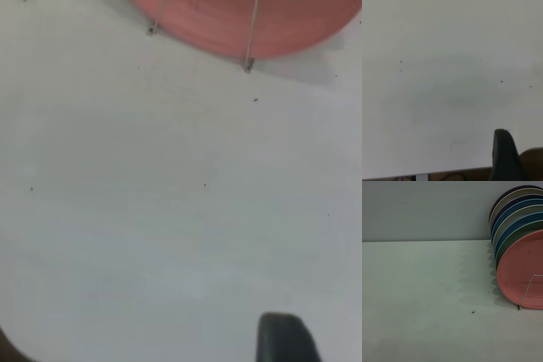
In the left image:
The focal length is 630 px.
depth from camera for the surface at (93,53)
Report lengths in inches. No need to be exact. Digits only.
20

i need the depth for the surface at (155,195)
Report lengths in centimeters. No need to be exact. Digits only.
45

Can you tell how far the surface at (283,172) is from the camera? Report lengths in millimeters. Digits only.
472

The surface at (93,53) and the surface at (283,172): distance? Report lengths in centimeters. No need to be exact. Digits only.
18

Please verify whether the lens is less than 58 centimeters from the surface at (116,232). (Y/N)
Y

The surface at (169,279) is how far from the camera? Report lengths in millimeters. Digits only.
426

